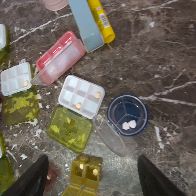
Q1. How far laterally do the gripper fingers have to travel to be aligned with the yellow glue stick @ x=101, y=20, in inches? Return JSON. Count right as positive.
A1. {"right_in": 0.7}

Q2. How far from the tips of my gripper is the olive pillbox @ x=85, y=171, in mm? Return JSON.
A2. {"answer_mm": 144}

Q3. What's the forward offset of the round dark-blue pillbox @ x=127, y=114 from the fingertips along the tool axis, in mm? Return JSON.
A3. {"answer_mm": 111}

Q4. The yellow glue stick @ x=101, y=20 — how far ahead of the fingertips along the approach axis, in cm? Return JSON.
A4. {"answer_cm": 20.5}

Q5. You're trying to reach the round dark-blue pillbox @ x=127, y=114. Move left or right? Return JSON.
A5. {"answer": "right"}

